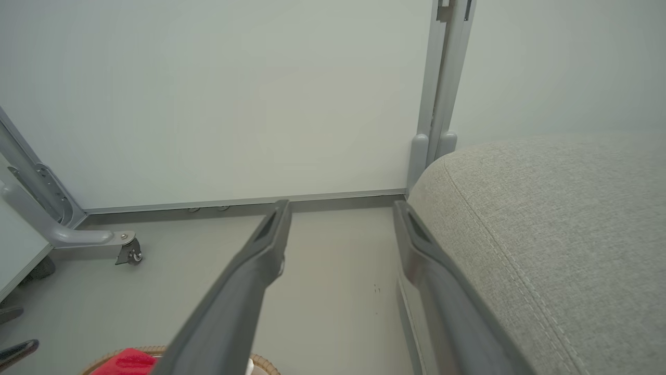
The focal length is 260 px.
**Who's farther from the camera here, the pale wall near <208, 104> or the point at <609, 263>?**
the pale wall near <208, 104>

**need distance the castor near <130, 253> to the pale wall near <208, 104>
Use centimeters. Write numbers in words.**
forty-two centimetres

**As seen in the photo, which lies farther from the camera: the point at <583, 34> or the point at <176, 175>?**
the point at <176, 175>

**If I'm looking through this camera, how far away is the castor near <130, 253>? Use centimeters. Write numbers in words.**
sixty-two centimetres

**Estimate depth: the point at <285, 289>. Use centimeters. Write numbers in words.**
fifty-six centimetres

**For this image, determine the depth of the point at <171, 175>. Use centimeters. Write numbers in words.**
sixty-five centimetres

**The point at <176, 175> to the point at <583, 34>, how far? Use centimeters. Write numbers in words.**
ninety-six centimetres

